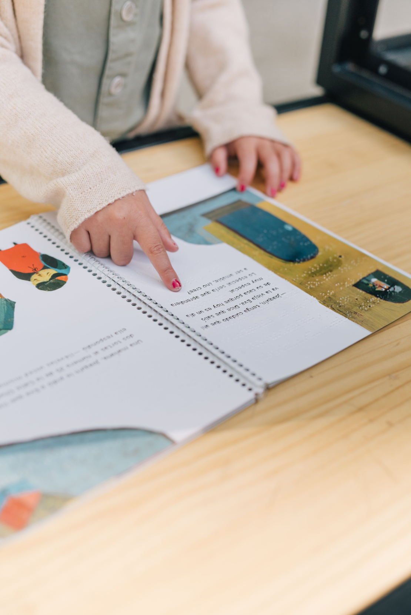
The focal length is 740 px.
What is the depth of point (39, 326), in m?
0.46
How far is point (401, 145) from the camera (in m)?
0.69
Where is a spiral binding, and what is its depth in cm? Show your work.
Position in the image: (148, 304)
Endpoints: (30, 218), (263, 389)
Apparent size = √((263 - 30)² + (389 - 218)²) = 289 px
True size ≈ 19.0 cm
Distance = focal length · true size / apparent size = 740 · 19.0 / 289 = 48.7 cm
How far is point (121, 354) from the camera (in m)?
0.44
